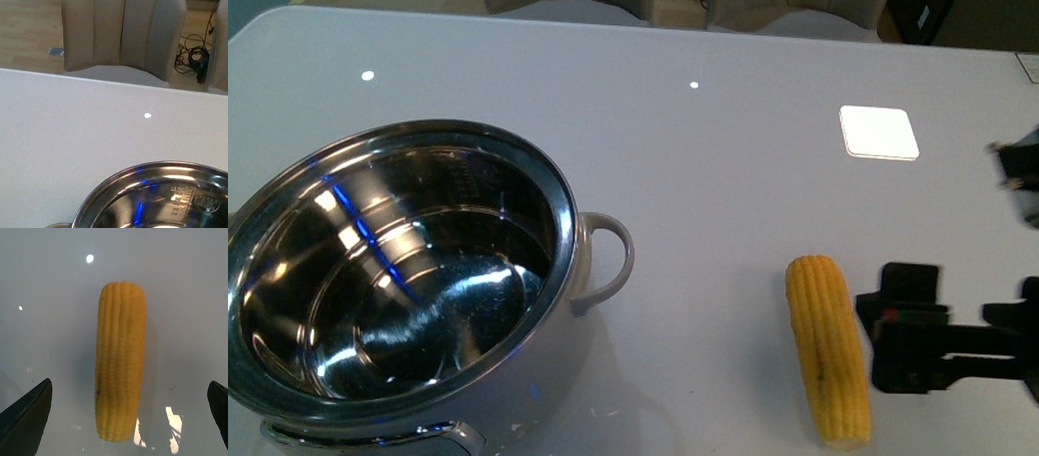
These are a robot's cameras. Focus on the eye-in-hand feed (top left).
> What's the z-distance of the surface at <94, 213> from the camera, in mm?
357 mm
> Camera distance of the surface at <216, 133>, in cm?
70.7 cm
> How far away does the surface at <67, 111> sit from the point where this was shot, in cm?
72.6 cm
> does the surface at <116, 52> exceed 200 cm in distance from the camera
No
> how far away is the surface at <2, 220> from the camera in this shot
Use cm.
49.9 cm
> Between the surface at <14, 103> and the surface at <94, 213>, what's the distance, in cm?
43.6 cm
